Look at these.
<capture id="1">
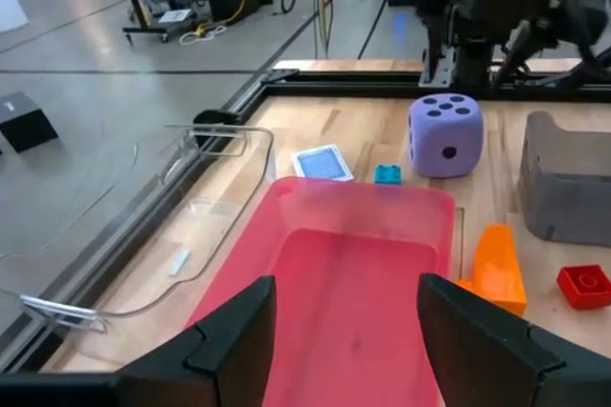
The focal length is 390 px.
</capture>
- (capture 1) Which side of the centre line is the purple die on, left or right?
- Right.
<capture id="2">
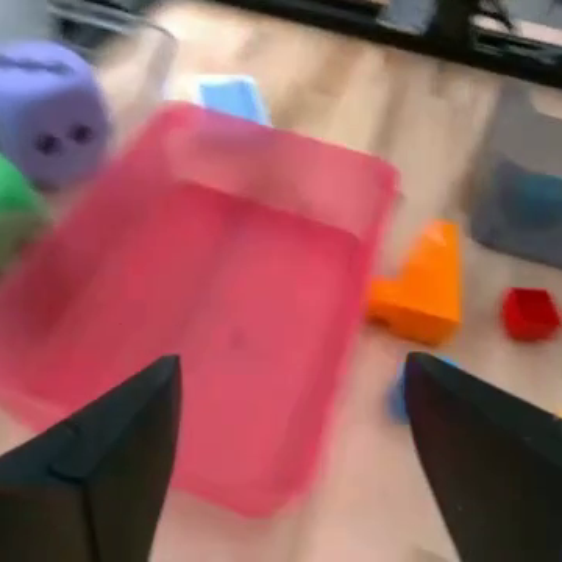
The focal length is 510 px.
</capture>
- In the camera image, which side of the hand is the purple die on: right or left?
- Left.
